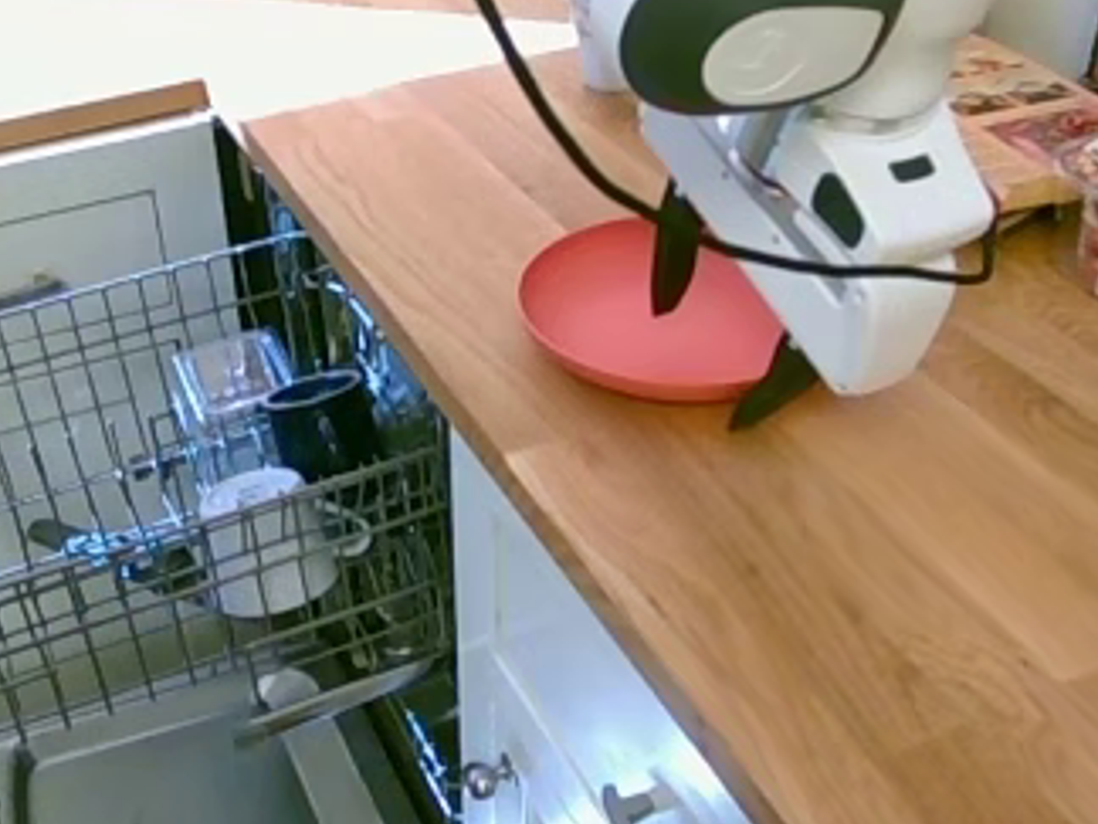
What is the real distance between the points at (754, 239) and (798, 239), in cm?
3.0
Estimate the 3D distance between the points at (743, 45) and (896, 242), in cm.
12.2
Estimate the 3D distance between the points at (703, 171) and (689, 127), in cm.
2.4
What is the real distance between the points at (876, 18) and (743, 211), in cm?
17.0
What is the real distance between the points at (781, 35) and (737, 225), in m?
0.186
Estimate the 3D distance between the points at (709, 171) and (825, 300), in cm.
9.8
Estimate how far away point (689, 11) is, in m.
0.458
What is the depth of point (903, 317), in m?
0.561
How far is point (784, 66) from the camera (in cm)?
48.0
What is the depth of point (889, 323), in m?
0.560
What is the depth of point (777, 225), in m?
0.614
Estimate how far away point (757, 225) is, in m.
0.628
